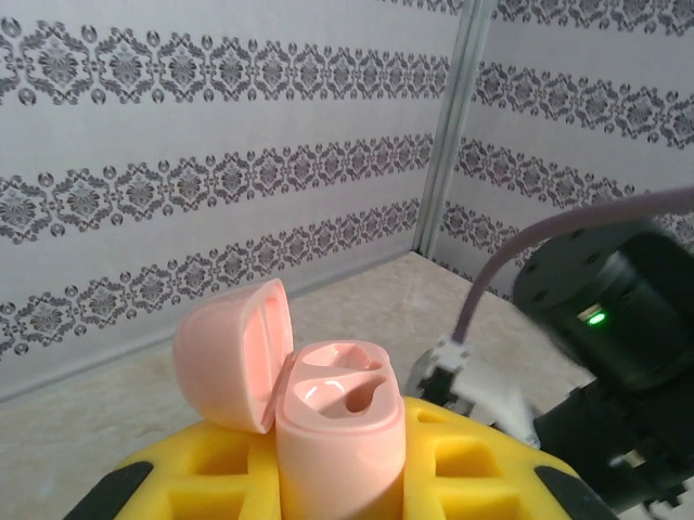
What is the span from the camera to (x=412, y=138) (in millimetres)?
790

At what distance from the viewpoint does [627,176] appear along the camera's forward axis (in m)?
0.64

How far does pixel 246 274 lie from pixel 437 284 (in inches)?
13.78

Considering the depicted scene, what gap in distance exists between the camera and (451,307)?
72.7 cm

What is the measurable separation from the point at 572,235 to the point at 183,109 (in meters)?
0.44

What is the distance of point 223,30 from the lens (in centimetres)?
48.0

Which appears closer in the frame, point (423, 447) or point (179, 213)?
point (423, 447)

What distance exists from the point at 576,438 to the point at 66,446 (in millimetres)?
456

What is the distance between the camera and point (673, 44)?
0.56 meters

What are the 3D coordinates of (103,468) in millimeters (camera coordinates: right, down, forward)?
(-229, 199, 409)

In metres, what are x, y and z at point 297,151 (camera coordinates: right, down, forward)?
(-0.061, -0.165, 0.624)

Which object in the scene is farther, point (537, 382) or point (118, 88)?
point (537, 382)

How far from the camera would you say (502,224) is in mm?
810

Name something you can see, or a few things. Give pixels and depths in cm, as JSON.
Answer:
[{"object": "open pale pink charging case", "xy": [342, 428], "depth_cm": 6.0}]

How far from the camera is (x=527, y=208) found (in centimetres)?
76.6

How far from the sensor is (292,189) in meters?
0.65

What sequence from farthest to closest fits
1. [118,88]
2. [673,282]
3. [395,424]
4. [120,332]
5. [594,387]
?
1. [120,332]
2. [118,88]
3. [594,387]
4. [673,282]
5. [395,424]

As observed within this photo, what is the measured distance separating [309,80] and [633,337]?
52.4cm
